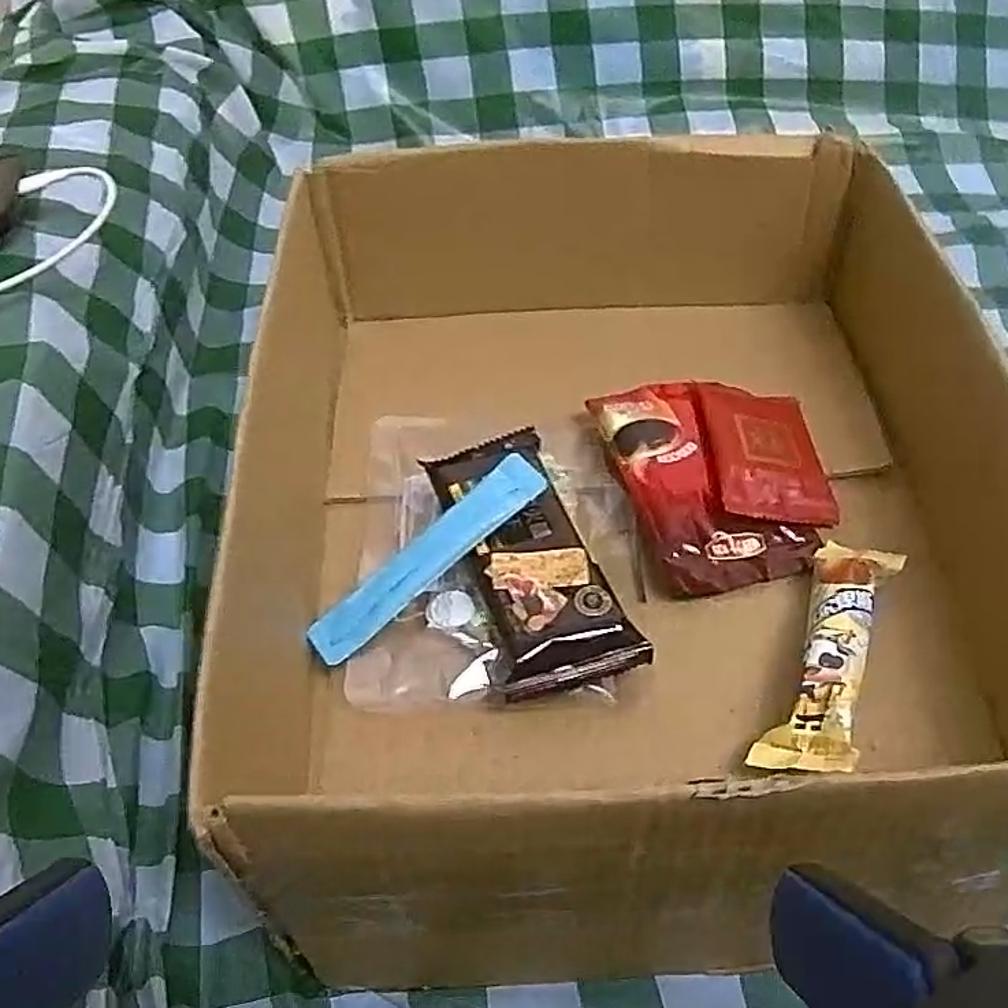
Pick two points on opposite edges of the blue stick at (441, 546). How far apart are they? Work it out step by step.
Real size ≈ 11.2 cm
Endpoints: (316, 655), (536, 466)
Apparent size = √((536 − 316)² + (655 − 466)²) = 290 px
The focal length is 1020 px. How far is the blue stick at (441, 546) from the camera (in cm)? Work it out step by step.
Distance from the camera = focal length × real size ÷ apparent size = 1020 × 11.2 ÷ 290 = 39.4 cm
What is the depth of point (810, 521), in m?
0.411
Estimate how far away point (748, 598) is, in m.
0.402
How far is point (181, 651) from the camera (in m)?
0.434
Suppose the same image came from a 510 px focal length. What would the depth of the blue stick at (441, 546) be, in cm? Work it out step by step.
Distance from the camera = focal length × real size ÷ apparent size = 510 × 11.2 ÷ 290 = 19.7 cm
